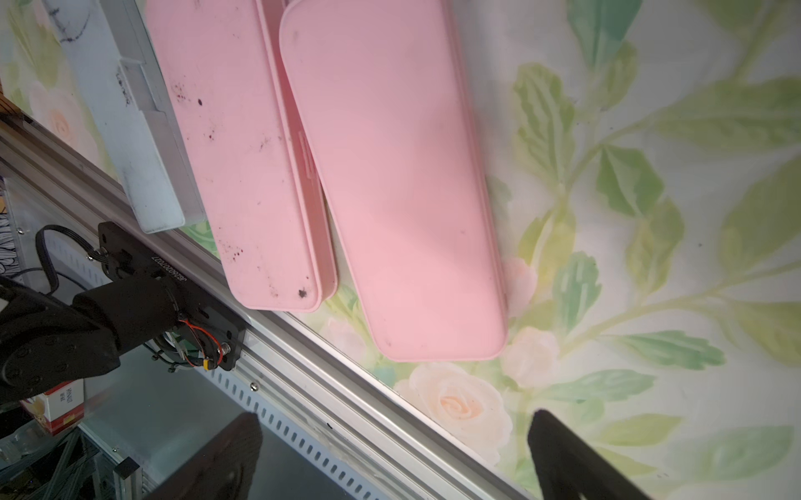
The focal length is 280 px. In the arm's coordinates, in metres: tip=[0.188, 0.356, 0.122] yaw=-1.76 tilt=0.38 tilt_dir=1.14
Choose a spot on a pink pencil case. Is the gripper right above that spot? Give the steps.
Pink pencil case: at (371, 54)
Spot straight below the gripper: (444, 304)
Gap right in the image ~ -0.043 m
Gap up in the image ~ 0.119 m
Image right, in the arm's axes = (cos(yaw), sin(yaw)) = (cos(-1.76), sin(-1.76)) = (-0.188, -0.982)
Image up, in the arm's axes = (-sin(yaw), cos(yaw)) = (0.982, -0.188)
Move = gap right * image right + gap up * image up = -0.043 * (-0.188, -0.982) + 0.119 * (0.982, -0.188) = (0.125, 0.020) m
Target = tip + move = (0.188, 0.356) + (0.125, 0.020) = (0.313, 0.376) m
Distance to move = sqrt(0.125**2 + 0.020**2) = 0.127 m
Lined up (within 0.02 m)? 0.127 >= 0.02, so no
